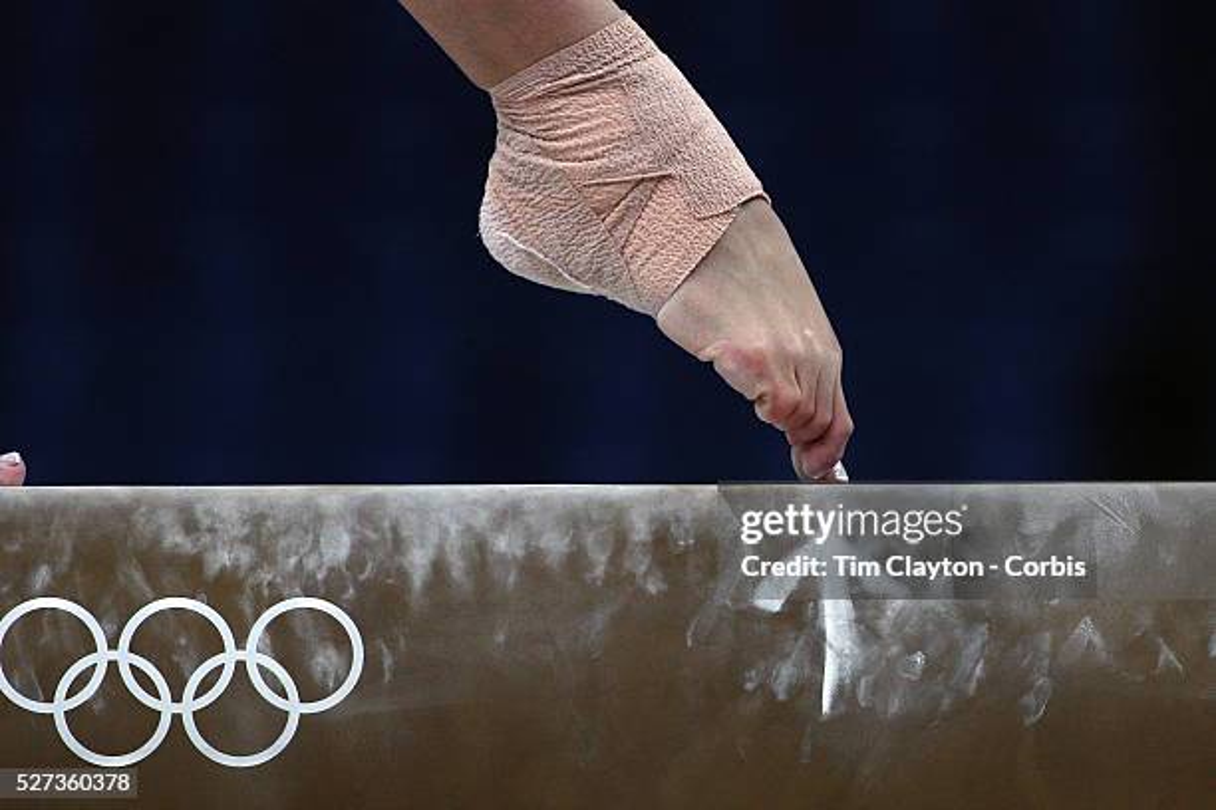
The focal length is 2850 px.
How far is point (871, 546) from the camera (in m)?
1.157
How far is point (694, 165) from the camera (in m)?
1.375
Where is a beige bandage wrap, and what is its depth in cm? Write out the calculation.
Location: (608, 171)
Edges: (589, 36), (632, 306)
Span in the image = sqrt((632 - 589)^2 + (306 - 36)^2) = 273 px
Actual span ≈ 13.3 cm
Depth = focal length * actual span / span in the image = 2850 * 13.3 / 273 = 138.8 cm
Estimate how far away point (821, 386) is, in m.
1.371
